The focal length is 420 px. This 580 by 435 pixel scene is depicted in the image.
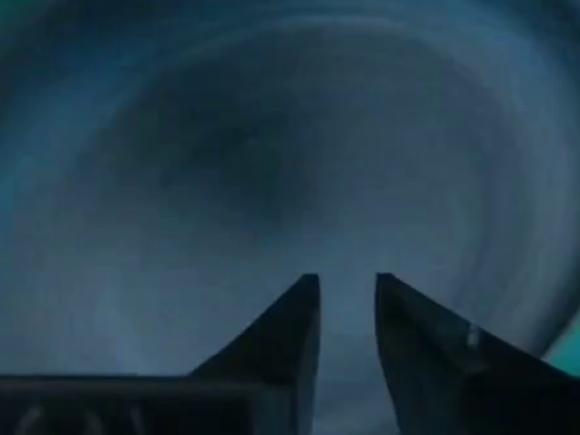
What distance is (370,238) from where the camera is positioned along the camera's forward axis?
152 mm

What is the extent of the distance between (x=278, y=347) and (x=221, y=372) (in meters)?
0.011

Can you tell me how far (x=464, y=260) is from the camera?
6.50 inches

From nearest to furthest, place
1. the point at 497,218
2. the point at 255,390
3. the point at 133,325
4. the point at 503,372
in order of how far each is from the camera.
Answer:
the point at 255,390
the point at 503,372
the point at 133,325
the point at 497,218

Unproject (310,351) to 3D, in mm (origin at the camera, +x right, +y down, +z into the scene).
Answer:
(4, 25, 77)

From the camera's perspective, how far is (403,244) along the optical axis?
15.6 centimetres

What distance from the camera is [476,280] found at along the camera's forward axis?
6.61 inches

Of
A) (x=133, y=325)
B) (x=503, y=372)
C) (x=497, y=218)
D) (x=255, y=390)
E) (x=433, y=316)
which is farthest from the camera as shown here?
(x=497, y=218)

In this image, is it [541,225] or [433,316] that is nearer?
[433,316]

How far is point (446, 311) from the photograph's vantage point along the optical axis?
0.081 metres

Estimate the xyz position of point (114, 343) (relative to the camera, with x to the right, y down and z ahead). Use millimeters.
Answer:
(-57, 41, 137)

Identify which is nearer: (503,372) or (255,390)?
(255,390)

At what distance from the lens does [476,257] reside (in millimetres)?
166

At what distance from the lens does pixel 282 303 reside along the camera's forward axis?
8.5 cm

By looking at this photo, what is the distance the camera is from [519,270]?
17.0cm

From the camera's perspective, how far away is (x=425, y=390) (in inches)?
2.81

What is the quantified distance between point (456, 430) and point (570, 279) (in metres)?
0.146

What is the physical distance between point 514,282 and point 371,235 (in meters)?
0.070

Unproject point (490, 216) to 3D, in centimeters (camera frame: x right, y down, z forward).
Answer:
(7.9, 0.0, 16.2)

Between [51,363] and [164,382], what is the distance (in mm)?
116

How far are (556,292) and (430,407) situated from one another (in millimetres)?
137

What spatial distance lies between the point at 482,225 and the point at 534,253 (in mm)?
29

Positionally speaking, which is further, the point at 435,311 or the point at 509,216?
the point at 509,216
